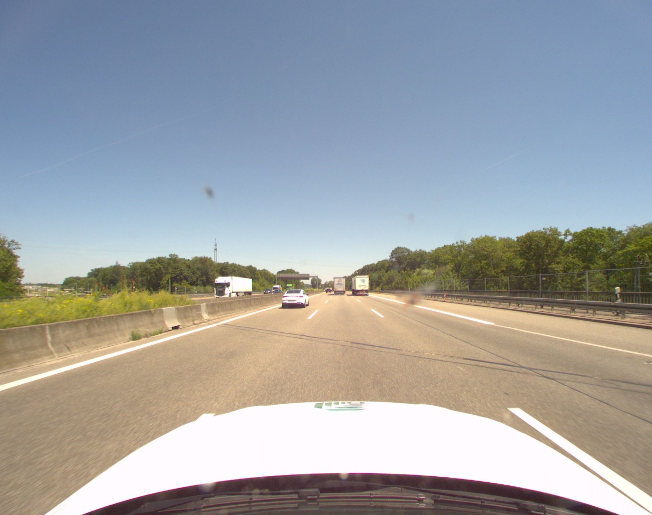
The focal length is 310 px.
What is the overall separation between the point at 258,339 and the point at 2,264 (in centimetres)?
7928

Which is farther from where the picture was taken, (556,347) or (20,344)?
(556,347)

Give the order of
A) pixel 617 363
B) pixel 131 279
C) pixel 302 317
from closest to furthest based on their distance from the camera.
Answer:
pixel 617 363
pixel 131 279
pixel 302 317

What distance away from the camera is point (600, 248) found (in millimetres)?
70929

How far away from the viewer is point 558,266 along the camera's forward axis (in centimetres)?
7293

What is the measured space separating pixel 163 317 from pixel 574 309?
19123 millimetres

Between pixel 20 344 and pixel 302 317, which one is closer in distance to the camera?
pixel 20 344

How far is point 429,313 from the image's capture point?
1860 centimetres

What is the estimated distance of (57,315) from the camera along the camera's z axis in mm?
7728

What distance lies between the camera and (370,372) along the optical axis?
5.49 meters

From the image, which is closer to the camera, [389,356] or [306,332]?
[389,356]

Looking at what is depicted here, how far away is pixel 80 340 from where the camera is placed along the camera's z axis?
8138 mm

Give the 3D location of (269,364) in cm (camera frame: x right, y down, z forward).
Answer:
(-118, 222, 644)

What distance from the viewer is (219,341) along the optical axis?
32.1 ft

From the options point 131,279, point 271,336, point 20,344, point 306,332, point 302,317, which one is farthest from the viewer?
point 302,317

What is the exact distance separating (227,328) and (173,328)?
2.03m

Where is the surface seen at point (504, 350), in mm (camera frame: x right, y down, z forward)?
(4317, 2215, 7252)

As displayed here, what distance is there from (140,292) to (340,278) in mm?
54787

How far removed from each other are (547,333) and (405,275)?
66.6m

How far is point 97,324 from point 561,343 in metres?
12.6

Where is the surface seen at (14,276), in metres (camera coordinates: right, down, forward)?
(-62.18, 3.92, 64.43)

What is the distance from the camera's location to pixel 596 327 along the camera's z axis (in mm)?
10830

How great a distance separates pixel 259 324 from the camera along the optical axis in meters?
14.3
